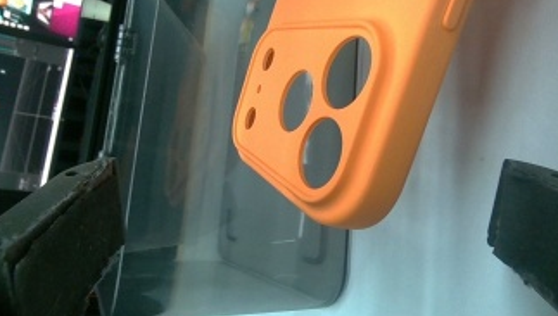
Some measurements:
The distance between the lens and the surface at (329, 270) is 0.185 m.
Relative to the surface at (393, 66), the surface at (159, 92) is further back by 0.241 m.
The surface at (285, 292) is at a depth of 0.204 m.
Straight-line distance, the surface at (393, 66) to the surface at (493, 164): 0.071 m.
